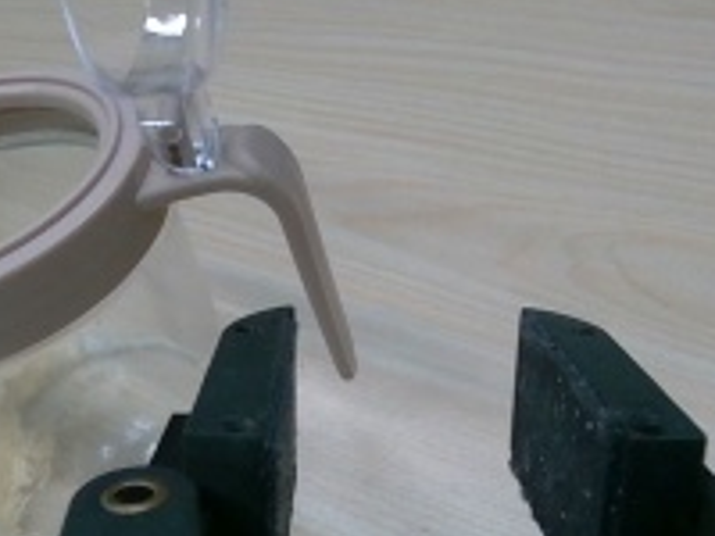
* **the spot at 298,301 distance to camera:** 9.7 in
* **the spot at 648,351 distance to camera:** 8.4 in
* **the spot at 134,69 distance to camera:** 4.7 in
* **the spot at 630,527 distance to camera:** 2.9 in
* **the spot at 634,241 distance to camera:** 9.7 in
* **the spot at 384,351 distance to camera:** 8.9 in
